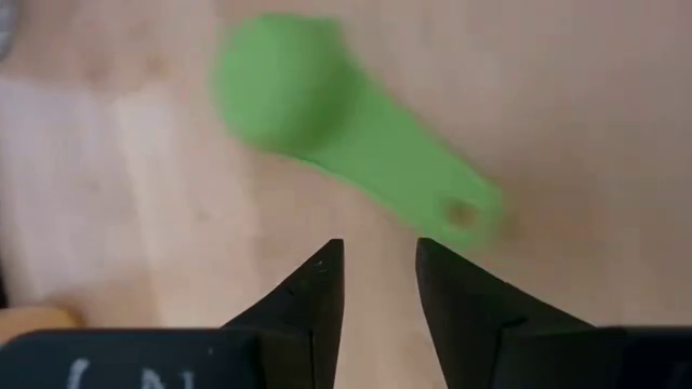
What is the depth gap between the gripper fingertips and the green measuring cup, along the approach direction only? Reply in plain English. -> That'd be 0.047 m.
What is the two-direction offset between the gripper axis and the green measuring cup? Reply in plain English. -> Just 0.022 m to the left and 0.043 m up.
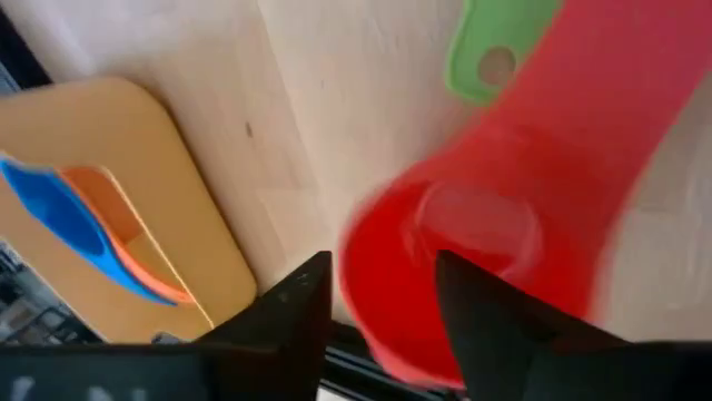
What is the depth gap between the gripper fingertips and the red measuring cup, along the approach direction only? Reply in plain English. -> That'd be 0.012 m.
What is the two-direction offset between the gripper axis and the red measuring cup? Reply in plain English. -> Just 0.039 m to the right and 0.017 m up.
